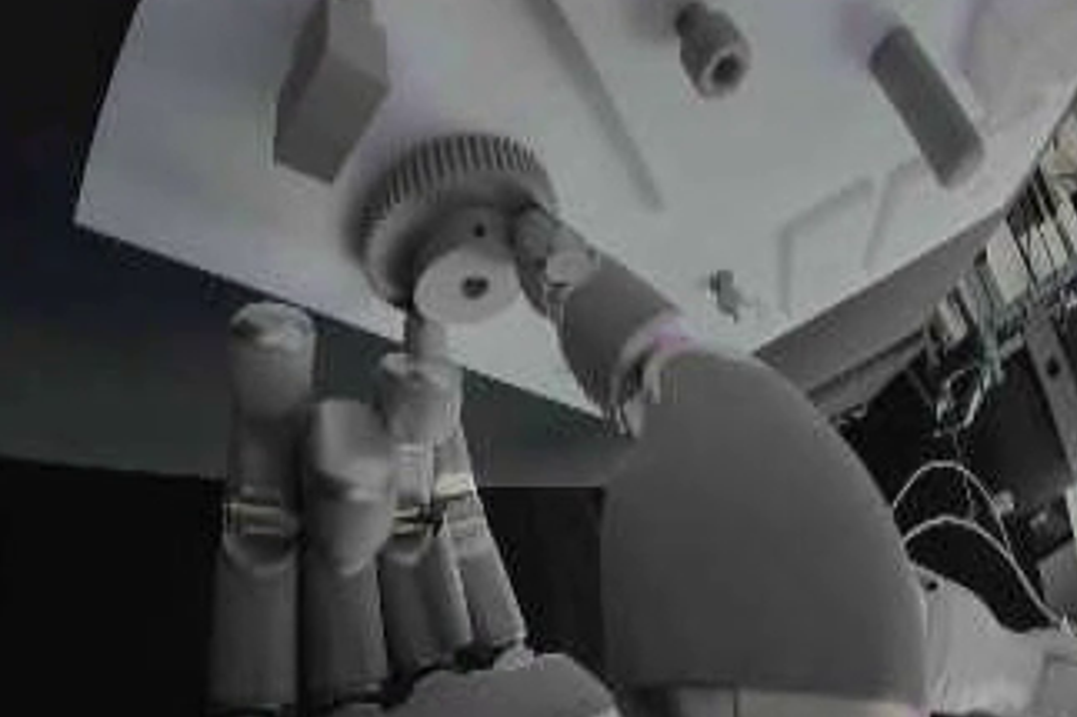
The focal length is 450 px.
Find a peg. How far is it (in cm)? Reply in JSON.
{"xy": [711, 41], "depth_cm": 7.2}
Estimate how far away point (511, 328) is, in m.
0.198
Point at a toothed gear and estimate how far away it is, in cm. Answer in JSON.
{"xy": [445, 201], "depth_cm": 10.9}
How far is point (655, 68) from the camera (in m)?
0.095
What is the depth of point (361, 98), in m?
0.064
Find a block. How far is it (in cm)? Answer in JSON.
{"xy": [335, 71], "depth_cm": 5.8}
